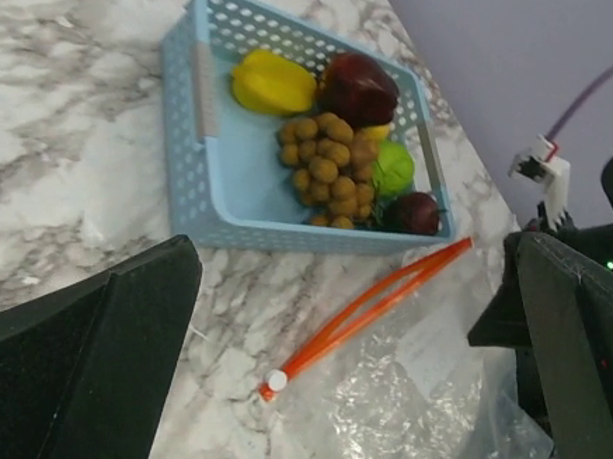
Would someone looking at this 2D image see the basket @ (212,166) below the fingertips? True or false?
False.

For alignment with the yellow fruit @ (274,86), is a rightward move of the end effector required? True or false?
False.

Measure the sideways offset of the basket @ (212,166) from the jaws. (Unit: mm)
Roughly 110 mm to the left for the basket @ (212,166).

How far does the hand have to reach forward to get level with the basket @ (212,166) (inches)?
6.6 in more.

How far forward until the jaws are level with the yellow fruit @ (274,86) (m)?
It's 0.317 m.

